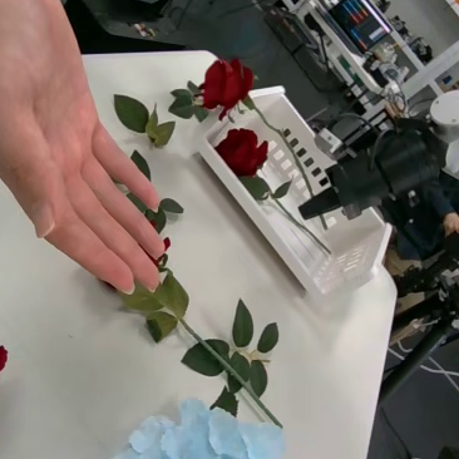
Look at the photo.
To grasp the rose at (x=223, y=84), what opening width is needed in meters?
0.07
How wide does the red flower at (x=242, y=153) measure in meters?
0.08
